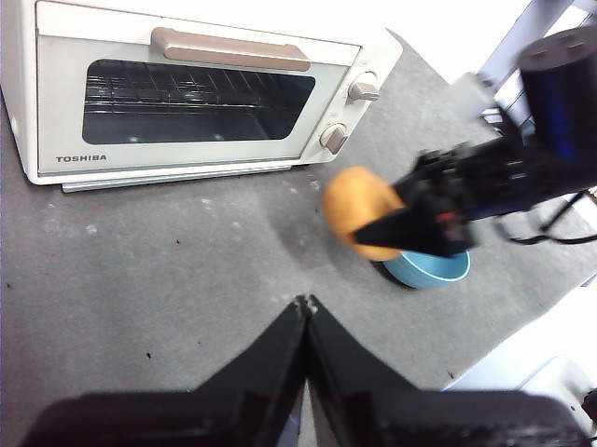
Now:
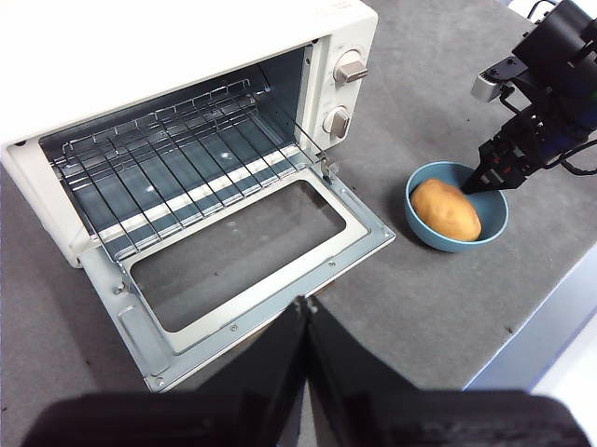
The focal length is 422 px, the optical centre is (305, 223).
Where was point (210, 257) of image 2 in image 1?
[175, 224]
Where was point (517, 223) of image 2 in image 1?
[468, 283]
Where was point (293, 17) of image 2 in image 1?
[334, 19]
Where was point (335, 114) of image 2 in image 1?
[336, 129]
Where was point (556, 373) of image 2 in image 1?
hidden
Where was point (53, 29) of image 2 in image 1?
out of view
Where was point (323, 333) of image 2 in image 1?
on the gripper
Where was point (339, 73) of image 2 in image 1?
[354, 88]
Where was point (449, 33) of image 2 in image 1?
[430, 116]
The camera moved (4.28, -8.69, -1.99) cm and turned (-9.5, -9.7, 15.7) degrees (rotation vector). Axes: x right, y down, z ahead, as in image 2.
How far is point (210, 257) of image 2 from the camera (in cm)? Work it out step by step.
Match in image 1: (175, 224)
Lens distortion: small
With the camera's turn undone = (175, 224) rotated by (9.5, 9.7, -15.7) degrees = (244, 180)
Shift in y = 180 - 257 = -77 px
Pixels from centre = 180 - 223 = -43 px
Depth = (focal length · move down - pixels from centre · move ahead) / shift = (422 · (-8.69) - (-43) · (-1.99)) / (-77) = (-3667.18 - 85.57) / (-77) = -3752.75 / (-77) = 48.7 cm
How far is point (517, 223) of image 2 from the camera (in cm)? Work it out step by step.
Match in image 1: (468, 283)
Lens distortion: small
With the camera's turn undone = (468, 283) rotated by (9.5, 9.7, -15.7) degrees = (557, 155)
Shift in y = 155 - 223 = -68 px
Pixels from centre = 155 - 223 = -68 px
Depth = (focal length · move down - pixels from centre · move ahead) / shift = (422 · (-8.69) - (-68) · (-1.99)) / (-68) = (-3667.18 - 135.32) / (-68) = -3802.5 / (-68) = 55.9 cm
